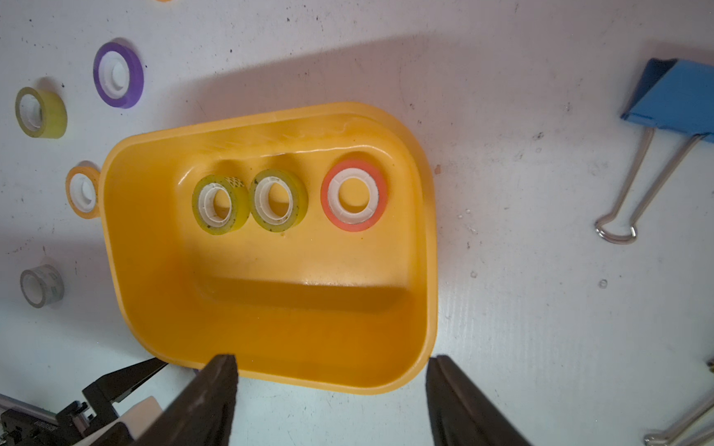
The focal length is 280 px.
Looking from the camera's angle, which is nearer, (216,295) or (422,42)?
(422,42)

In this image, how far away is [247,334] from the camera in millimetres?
229

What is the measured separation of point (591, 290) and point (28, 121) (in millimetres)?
536

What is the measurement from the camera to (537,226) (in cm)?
19.8

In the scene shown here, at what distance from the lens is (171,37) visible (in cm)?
23.2

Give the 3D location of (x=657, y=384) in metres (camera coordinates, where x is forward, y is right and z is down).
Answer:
(0.201, 0.200, 0.100)

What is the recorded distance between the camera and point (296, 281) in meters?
0.24

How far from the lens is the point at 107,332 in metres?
0.32

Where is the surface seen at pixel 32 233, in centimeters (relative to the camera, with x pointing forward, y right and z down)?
(31.7, -40.4, 1.2)

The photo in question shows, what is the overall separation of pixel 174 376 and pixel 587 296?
15.47 inches

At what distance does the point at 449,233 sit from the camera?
21.2cm

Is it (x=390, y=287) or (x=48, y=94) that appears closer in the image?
(x=390, y=287)

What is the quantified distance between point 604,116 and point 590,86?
0.02 metres

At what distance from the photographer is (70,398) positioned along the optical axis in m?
0.35

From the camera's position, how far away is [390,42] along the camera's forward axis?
0.20 metres

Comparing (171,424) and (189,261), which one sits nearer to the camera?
(171,424)

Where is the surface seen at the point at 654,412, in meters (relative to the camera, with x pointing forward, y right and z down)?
(0.205, 0.201, 0.120)

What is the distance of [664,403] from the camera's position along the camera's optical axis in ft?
0.66

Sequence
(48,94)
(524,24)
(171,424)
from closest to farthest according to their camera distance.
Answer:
(171,424) → (524,24) → (48,94)

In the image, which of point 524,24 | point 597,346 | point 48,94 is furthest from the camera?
point 48,94

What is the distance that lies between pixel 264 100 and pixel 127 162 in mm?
114

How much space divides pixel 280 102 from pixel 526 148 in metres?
0.18

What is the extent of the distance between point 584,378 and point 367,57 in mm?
266
